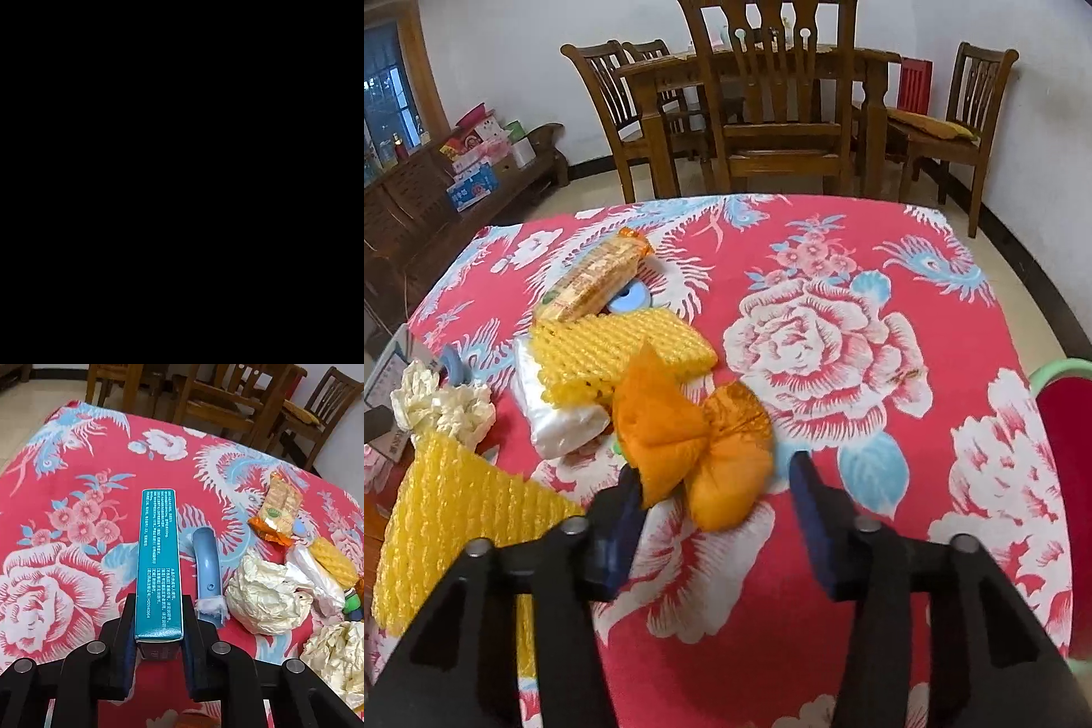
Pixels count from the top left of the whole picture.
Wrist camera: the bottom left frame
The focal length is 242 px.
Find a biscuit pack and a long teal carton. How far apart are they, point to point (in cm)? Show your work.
Biscuit pack: at (278, 510), depth ≈ 22.5 cm
Long teal carton: at (158, 560), depth ≈ 11.0 cm
Offset across the image ≈ 12.7 cm
Depth offset = 22.5 − 11.0 = 11.5 cm
Distance = √(offset across the image² + depth offset²) = √(12.7² + 11.5²) = 17.1 cm
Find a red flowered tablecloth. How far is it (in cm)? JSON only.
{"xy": [41, 596], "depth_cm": 14.2}
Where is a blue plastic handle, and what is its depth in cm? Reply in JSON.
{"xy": [207, 560], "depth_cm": 17.8}
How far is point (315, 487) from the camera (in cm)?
34.9
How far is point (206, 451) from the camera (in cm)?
31.1
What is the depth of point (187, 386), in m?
0.803
